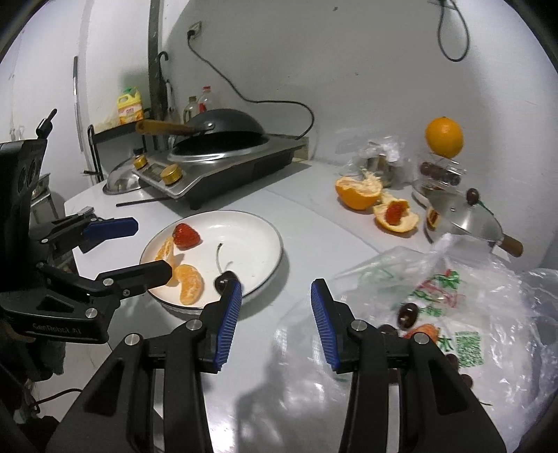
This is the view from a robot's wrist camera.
In this image, the depth of the surface at (257, 243) is roughly 294 mm.
The picture puts the surface at (138, 135) at a depth of 1036 mm.
Relative to the camera, the surface at (159, 394) sits at a depth of 113 mm.
Of the surface at (152, 208) and the surface at (198, 291), the shallower in depth is the surface at (198, 291).
